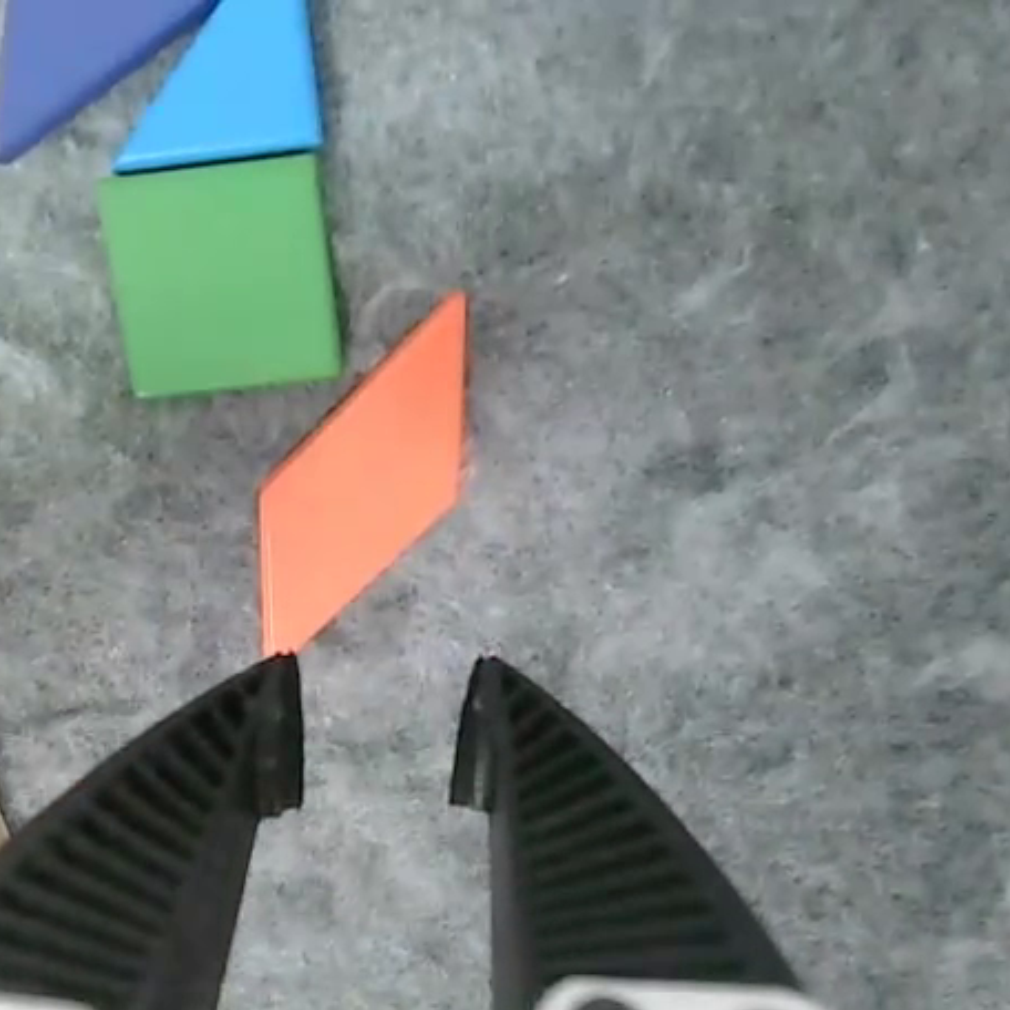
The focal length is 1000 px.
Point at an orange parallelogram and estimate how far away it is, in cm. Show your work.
Pixel: (366, 472)
Opposite edges: (318, 430), (421, 533)
Apparent size = sqrt((421 - 318)**2 + (533 - 430)**2) = 146 px
Physical size ~ 2.6 cm
Distance from the camera = focal length * physical size / apparent size = 1000 * 2.6 / 146 = 17.8 cm
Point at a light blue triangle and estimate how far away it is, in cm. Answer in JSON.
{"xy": [235, 91], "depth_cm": 15.9}
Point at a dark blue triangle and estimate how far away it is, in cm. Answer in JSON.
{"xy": [74, 56], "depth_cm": 15.9}
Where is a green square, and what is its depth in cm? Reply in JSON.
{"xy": [222, 275], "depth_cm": 16.5}
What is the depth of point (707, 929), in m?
0.085
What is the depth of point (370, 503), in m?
0.174
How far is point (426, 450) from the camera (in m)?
0.172
